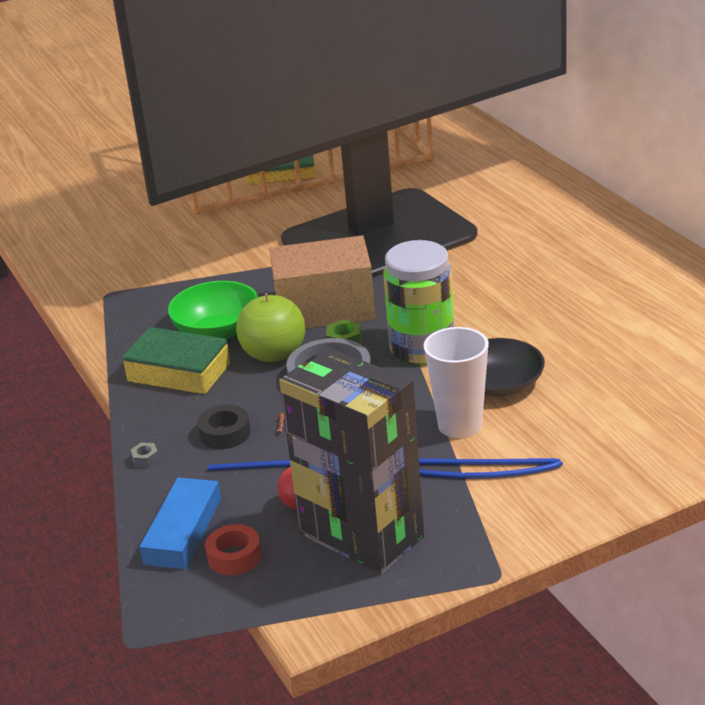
The extra depth of the sponge at x=176, y=360 over the box at x=354, y=457 is 0.33 m.
Seen from the camera, the bowl at x=511, y=366 lies at a depth of 1.60 m.
The point at x=332, y=519 appears at a camera distance of 1.35 m.
The z-distance from the camera to the point at x=149, y=345 is 1.64 m.
The distance from the camera to the point at x=409, y=261 is 1.57 m.
Along the camera's viewing axis, the point at x=452, y=65 is 1.81 m out.
